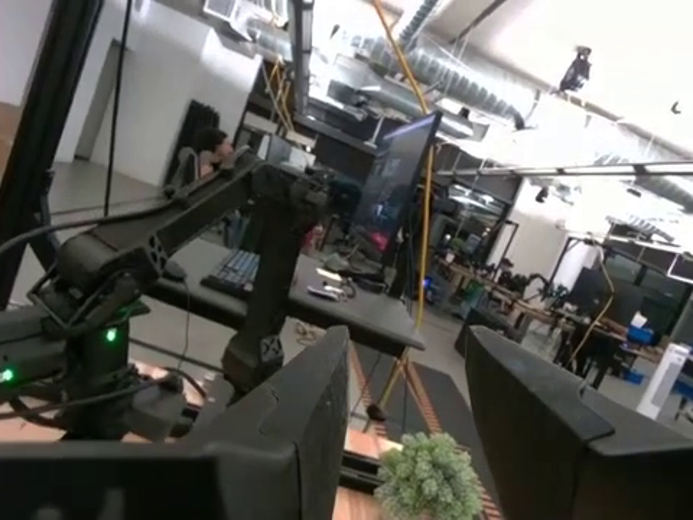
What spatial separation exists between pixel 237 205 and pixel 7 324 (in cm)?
22.8

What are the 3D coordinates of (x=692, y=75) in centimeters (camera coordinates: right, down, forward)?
(259.4, -138.1, 335.5)

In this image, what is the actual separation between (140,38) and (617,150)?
17.522ft

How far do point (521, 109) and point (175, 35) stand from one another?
3993 mm

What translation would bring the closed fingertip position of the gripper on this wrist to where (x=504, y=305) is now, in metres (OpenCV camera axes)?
(1.745, 0.487, 4.999)

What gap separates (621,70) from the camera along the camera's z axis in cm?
364.6

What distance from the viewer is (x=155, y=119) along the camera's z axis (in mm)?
5610

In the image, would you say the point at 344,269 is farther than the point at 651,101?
No

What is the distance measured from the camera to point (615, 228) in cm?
508.1

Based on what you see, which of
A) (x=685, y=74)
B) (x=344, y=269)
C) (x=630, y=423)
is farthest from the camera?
(x=685, y=74)

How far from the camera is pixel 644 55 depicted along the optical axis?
3.39m

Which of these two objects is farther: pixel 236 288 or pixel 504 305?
pixel 504 305

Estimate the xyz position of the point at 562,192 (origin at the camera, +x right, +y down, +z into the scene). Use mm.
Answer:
(2454, -762, 5182)

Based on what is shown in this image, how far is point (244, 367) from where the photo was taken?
660 millimetres

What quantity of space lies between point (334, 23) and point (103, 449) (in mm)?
4739

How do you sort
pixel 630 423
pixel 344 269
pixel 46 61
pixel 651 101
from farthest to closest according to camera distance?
pixel 651 101
pixel 344 269
pixel 46 61
pixel 630 423

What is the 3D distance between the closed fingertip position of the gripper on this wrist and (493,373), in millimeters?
26

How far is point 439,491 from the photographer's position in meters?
0.59

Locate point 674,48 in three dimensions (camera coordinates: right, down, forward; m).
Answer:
(2.321, -1.494, 3.168)

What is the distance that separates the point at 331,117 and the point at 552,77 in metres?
2.45

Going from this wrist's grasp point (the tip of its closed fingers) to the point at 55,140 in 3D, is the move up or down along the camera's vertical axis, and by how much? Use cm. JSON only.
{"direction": "up", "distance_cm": 17.2}

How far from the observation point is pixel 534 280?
5.17 metres

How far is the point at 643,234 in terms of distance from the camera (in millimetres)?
5029

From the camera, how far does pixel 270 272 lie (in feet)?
2.05

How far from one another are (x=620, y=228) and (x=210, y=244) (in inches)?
196.79

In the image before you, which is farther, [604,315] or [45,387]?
[604,315]

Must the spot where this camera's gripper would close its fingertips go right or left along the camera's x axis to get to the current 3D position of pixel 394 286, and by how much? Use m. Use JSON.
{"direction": "right", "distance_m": 0.145}
